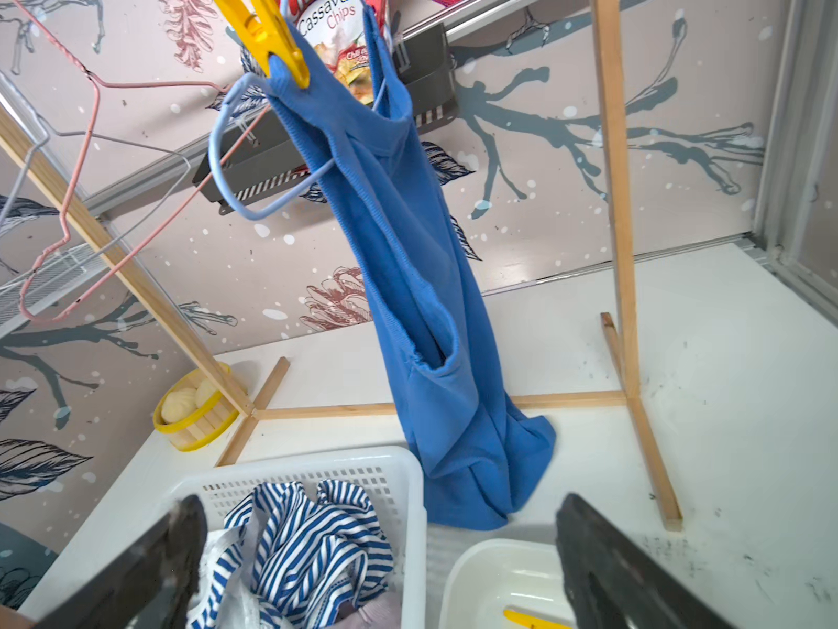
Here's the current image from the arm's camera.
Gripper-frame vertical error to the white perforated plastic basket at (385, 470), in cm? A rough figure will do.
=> down by 22 centimetres
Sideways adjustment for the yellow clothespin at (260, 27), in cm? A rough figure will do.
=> left by 6 centimetres
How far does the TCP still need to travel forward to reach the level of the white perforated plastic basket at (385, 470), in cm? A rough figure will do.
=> 20 centimetres
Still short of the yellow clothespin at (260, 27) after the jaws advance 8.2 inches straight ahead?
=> no
